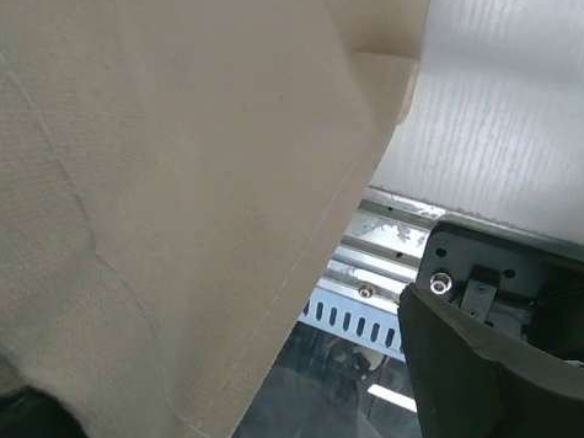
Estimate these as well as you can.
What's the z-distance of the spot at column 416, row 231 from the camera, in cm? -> About 29.7 cm.
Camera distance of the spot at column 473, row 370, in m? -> I'd estimate 0.084 m.
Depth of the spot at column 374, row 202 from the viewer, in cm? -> Around 30.1 cm.
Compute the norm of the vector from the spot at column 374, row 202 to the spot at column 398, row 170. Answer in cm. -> roughly 2.8 cm
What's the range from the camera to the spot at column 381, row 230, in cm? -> 30.7 cm.
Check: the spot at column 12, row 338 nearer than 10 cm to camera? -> yes
